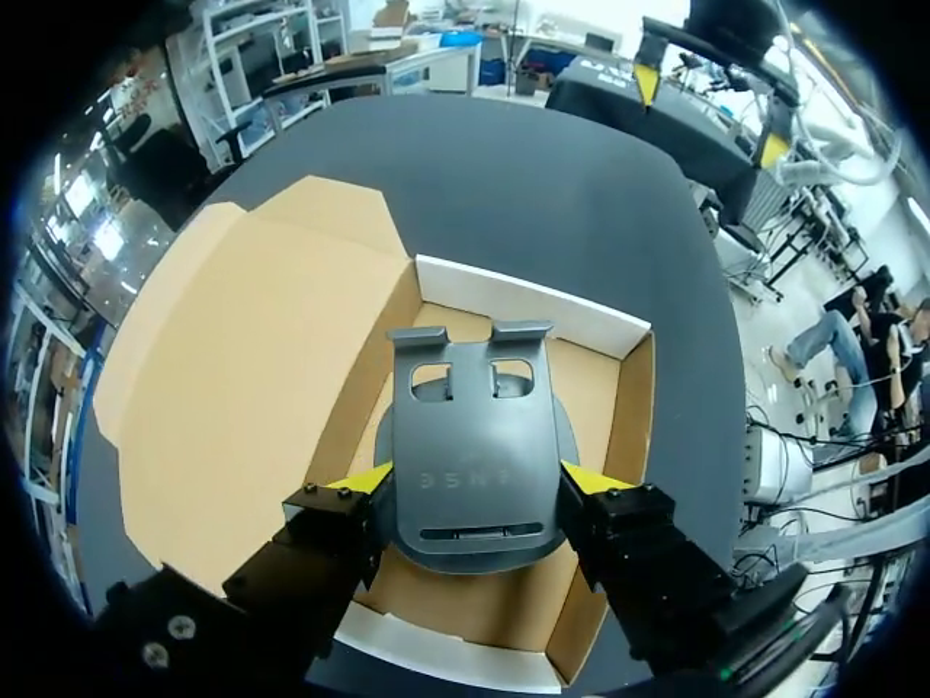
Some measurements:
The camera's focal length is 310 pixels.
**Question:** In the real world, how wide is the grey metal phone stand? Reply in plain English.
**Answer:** 6.2cm, roughly.

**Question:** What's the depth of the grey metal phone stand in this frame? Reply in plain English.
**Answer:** Close to 10.6cm.

